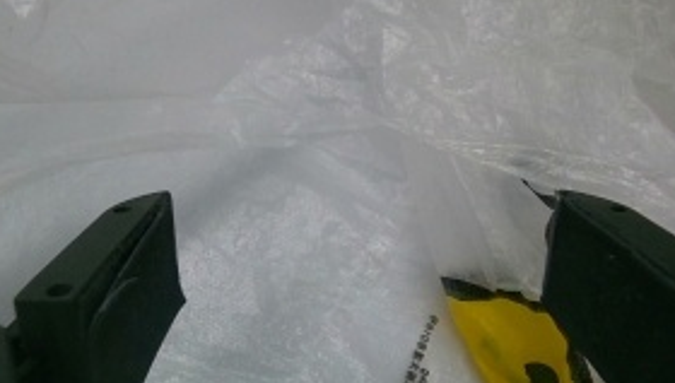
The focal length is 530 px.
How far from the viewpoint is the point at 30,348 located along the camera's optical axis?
63 millimetres

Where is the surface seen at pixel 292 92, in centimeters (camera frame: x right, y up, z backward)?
(-1.9, 4.1, -21.7)

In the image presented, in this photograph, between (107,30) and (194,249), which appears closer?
(194,249)

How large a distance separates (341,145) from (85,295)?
0.492 feet

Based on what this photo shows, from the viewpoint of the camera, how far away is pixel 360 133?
21.2cm

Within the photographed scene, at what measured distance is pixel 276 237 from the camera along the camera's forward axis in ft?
0.599

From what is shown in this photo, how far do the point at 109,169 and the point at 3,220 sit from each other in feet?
0.121

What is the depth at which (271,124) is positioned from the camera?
207 millimetres

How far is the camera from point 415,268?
7.43 inches

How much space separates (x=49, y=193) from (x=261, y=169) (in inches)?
2.89

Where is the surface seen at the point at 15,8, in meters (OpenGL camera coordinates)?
(-0.132, 0.075, -0.207)

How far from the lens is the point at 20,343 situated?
6.4 cm

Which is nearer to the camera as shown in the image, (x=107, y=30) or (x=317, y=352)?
(x=317, y=352)

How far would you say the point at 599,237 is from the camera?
0.286 feet

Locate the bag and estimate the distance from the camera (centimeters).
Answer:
(319,119), 21.3 centimeters

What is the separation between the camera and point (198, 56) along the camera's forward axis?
0.217 meters

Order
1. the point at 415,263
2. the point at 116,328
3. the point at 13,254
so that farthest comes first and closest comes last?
the point at 415,263, the point at 13,254, the point at 116,328

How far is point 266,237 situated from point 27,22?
133mm
